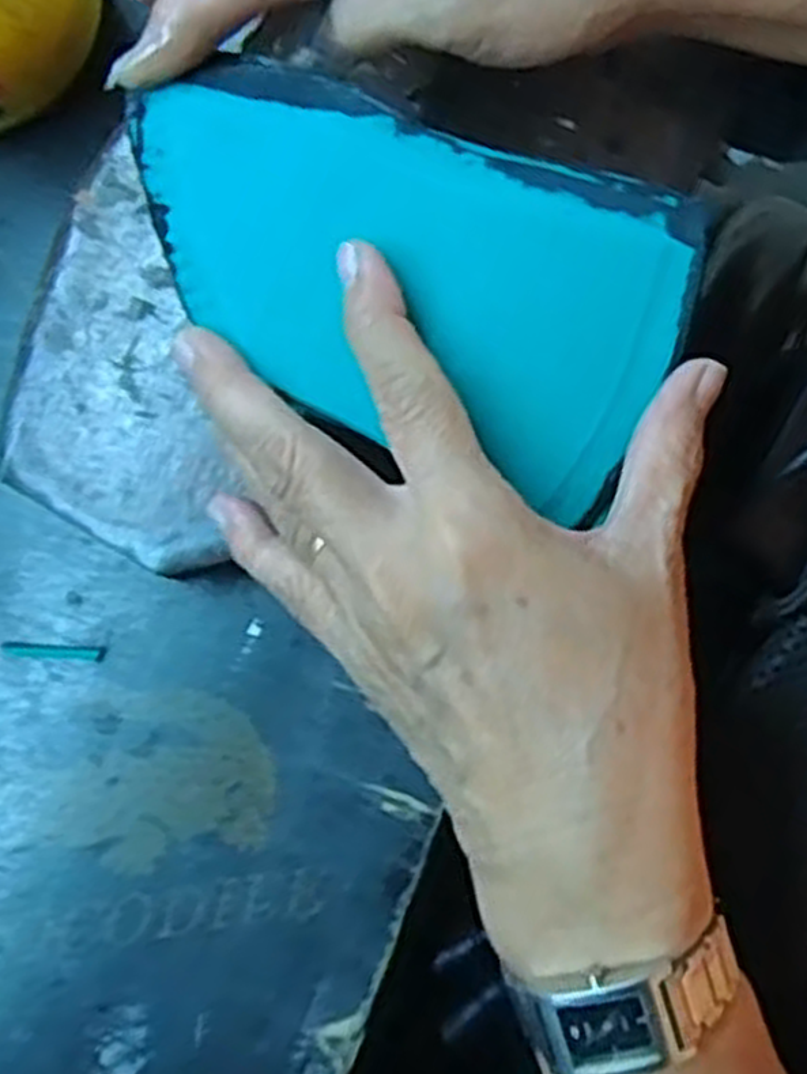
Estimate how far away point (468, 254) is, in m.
0.283
